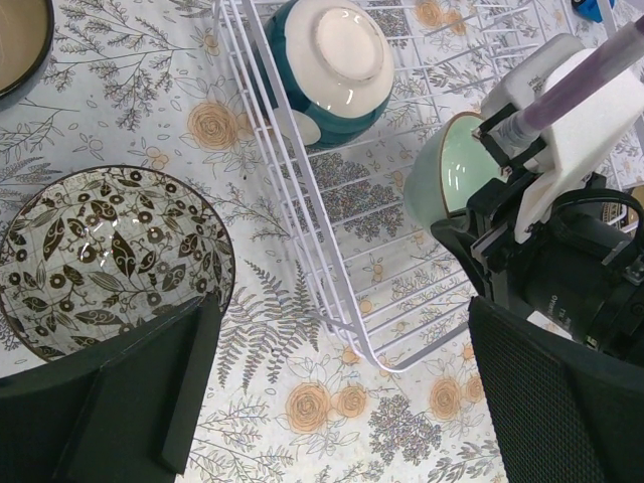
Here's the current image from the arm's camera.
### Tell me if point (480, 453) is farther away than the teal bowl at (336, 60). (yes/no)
yes

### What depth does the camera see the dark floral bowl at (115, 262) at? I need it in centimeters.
Looks like 28.3 cm.

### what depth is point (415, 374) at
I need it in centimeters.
Approximately 40.2 cm.

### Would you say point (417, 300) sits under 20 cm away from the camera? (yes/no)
no

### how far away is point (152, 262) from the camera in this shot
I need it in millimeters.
Its depth is about 291 mm.

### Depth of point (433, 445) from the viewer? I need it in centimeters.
It's 40.0 cm away.

